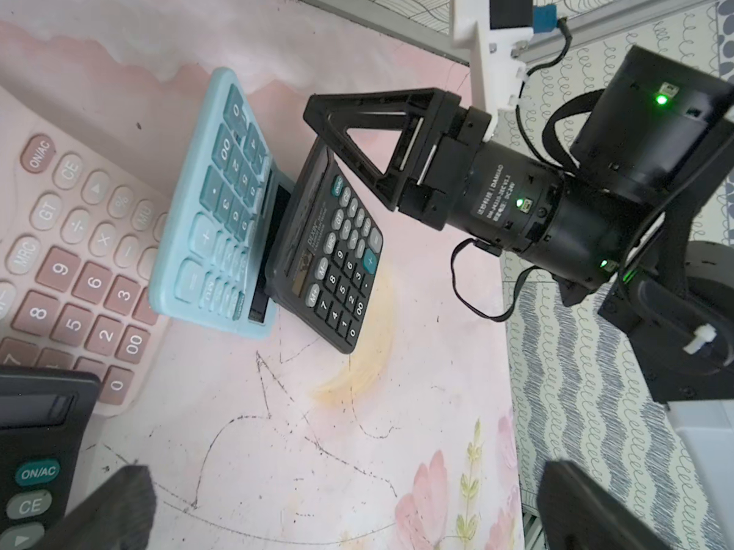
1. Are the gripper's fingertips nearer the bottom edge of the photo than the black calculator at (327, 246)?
yes
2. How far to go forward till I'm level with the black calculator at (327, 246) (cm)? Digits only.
22.6
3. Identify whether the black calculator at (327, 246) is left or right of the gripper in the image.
left
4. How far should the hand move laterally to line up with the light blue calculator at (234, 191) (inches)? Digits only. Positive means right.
-2.5
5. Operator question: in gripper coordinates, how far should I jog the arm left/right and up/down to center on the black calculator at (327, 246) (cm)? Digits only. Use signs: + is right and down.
-1.5, 5.2
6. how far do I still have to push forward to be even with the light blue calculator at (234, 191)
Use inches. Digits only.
6.2
